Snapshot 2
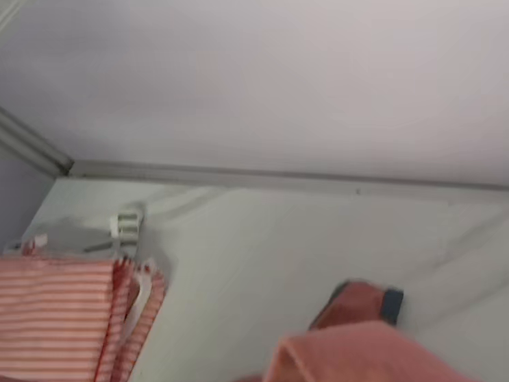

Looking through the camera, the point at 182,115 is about 600 mm away.
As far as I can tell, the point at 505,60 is 320 mm from the camera.
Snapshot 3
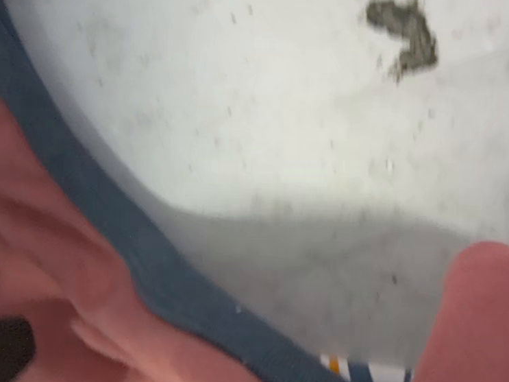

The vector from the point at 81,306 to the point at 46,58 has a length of 97 mm.
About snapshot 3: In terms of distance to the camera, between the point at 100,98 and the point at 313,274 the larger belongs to the point at 100,98.
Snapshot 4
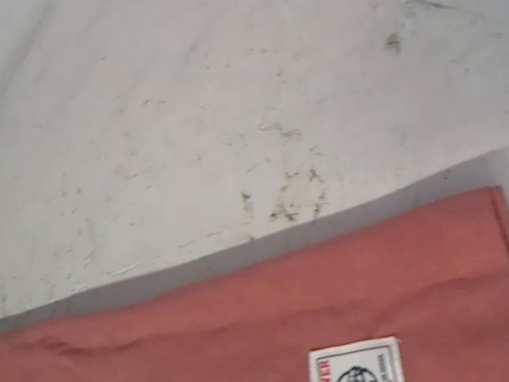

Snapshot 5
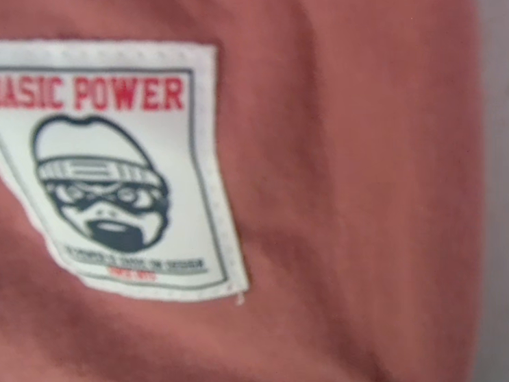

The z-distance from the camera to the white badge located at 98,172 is 80 mm.
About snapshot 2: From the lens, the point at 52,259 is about 649 mm away.
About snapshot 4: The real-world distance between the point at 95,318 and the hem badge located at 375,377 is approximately 140 mm.
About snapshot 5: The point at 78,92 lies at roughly 73 mm from the camera.
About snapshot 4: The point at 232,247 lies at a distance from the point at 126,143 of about 73 mm.
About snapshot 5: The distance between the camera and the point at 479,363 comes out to 80 mm.
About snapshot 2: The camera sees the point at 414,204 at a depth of 501 mm.
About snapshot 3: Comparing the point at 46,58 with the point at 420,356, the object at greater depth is the point at 46,58.
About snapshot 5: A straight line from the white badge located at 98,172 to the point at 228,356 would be 43 mm long.
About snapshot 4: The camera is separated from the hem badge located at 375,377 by 192 mm.
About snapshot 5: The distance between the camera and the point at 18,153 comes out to 84 mm.
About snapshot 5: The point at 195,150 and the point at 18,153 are 28 mm apart.
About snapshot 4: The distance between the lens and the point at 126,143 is 259 mm.
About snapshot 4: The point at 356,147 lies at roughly 201 mm from the camera.
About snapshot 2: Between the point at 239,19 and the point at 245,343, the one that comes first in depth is the point at 239,19.
